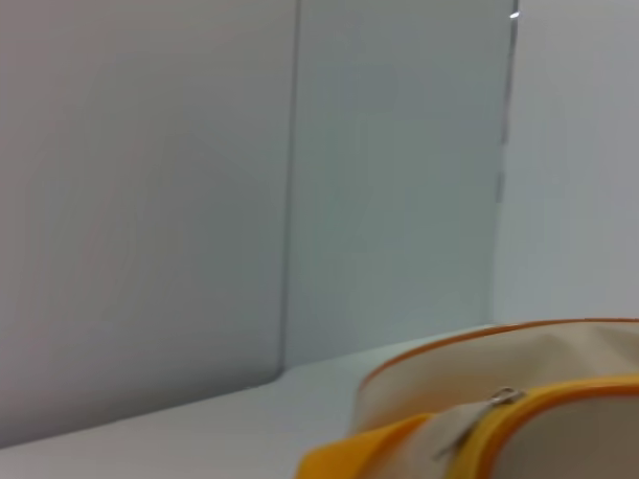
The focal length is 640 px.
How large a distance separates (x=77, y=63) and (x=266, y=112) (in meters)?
0.172

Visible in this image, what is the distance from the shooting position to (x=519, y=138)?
0.866 meters

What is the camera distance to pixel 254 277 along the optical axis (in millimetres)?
562

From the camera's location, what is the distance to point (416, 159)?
28.74 inches

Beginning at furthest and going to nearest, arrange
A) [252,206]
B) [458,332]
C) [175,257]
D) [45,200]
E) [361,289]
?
[458,332]
[361,289]
[252,206]
[175,257]
[45,200]

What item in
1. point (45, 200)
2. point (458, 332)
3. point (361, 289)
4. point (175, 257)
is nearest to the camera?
point (45, 200)

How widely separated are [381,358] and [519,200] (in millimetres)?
337

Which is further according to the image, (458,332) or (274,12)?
(458,332)

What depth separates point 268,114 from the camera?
0.556 m

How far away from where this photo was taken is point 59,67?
416mm

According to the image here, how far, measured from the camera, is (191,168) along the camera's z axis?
50.2 centimetres

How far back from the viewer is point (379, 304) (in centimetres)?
70.3

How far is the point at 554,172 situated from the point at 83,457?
2.199 feet

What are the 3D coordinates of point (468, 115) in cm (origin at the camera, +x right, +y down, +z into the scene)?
(18.5, -15.5, 80.3)

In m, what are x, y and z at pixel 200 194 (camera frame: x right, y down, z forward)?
(-0.096, -0.037, 0.510)

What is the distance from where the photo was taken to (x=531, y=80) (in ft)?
2.802

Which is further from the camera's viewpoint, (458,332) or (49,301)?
(458,332)

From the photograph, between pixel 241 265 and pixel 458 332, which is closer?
pixel 241 265

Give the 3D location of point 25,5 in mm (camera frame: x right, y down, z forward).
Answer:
(-181, -145, 395)

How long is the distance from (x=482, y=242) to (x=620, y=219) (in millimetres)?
168

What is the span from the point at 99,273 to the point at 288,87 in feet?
0.780

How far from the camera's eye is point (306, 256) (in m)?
0.610

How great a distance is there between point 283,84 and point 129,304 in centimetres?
23.6
